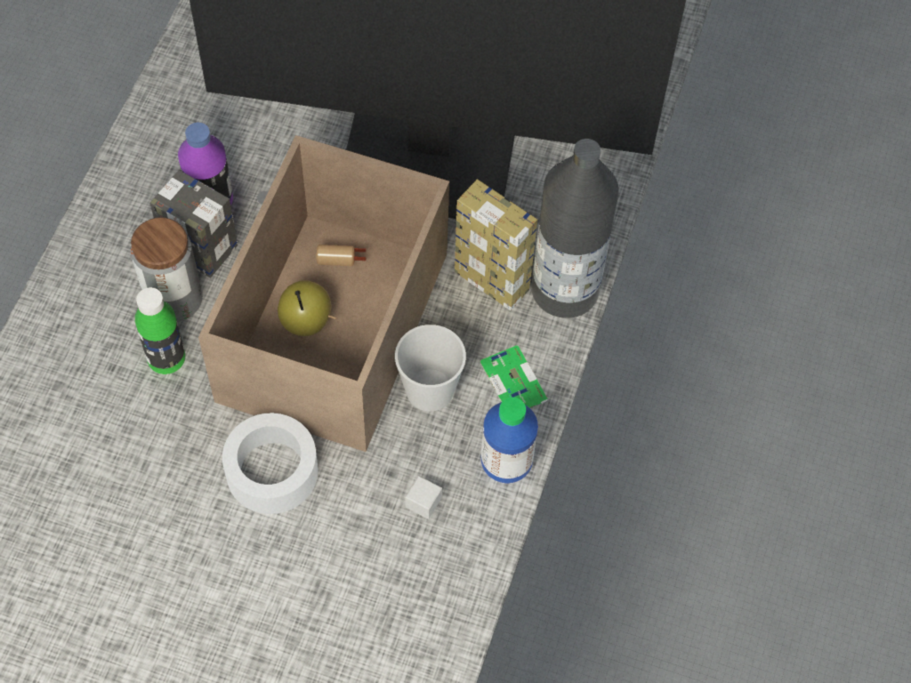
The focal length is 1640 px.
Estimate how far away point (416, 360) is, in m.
2.034
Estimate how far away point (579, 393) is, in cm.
298.5
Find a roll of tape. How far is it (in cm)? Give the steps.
Position in the image: (260, 436)
Opposite edges: (258, 414), (282, 511)
Span in the image = √((282 - 258)² + (511 - 414)²) = 100 px
True span ≈ 12.0 cm
Depth = focal length · true span / span in the image = 1640 · 12.0 / 100 = 196.8 cm
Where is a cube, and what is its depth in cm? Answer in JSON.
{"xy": [423, 497], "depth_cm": 194.5}
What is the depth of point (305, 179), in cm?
208.4
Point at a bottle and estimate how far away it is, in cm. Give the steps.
Position in the image: (574, 232)
Opposite edges: (539, 223), (610, 233)
Span in the image = √((610 - 539)² + (233 - 223)²) = 72 px
True span ≈ 8.5 cm
Depth = focal length · true span / span in the image = 1640 · 8.5 / 72 = 193.6 cm
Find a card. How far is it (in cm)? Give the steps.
Position in the image: (513, 377)
Opposite edges: (496, 390), (531, 371)
Span in the image = √((531 - 496)² + (390 - 371)²) = 40 px
True span ≈ 5.1 cm
Depth = focal length · true span / span in the image = 1640 · 5.1 / 40 = 209.1 cm
